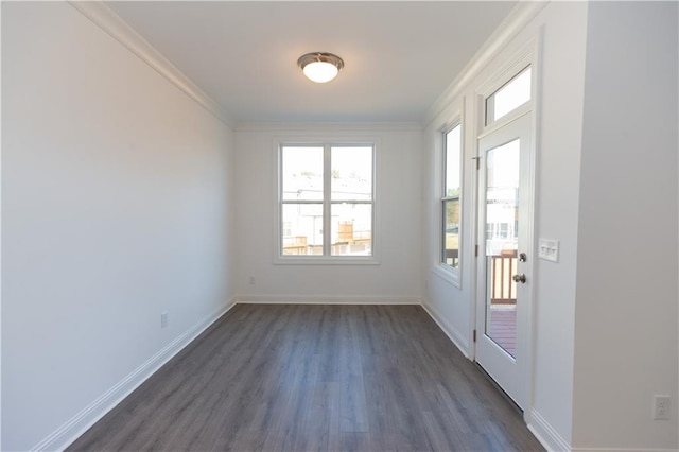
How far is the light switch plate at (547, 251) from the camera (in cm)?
175.8
